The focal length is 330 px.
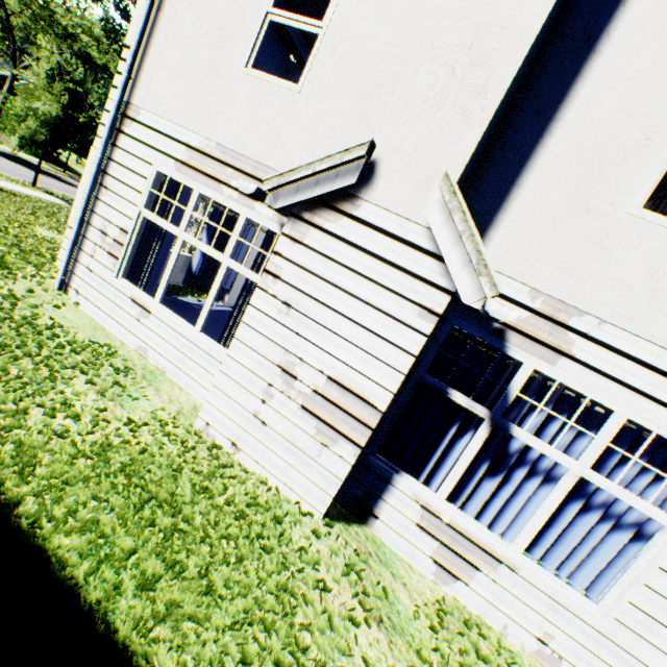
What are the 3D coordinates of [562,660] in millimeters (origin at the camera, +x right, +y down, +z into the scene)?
(2440, 3484, 3557)

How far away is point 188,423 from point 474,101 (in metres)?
4.85

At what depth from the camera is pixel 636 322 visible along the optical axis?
127 inches

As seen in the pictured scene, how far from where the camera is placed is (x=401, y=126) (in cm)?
335

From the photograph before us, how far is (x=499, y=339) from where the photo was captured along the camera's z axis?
365cm

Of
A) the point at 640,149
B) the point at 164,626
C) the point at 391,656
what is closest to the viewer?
the point at 164,626

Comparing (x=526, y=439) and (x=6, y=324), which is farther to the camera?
(x=6, y=324)

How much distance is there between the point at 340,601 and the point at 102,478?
2422 millimetres

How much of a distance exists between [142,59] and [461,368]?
6673mm

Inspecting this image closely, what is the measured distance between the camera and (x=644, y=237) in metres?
3.19

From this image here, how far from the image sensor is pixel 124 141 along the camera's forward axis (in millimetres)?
5434

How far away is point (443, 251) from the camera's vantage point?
10.4 feet

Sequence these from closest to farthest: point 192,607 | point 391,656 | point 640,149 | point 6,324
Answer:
point 192,607, point 391,656, point 640,149, point 6,324

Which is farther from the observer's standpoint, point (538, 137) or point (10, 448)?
point (538, 137)

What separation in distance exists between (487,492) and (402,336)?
2260 mm

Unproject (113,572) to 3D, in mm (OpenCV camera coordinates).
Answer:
(-1540, 1671, 2330)

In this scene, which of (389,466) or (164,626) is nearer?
(164,626)

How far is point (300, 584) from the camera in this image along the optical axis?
9.47ft

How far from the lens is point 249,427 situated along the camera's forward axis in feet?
13.4

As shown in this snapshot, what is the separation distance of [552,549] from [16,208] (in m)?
16.9

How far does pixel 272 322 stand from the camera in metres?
3.93

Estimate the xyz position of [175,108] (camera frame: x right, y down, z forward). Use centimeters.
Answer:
(-239, -340, 505)

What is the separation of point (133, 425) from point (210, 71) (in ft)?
16.3
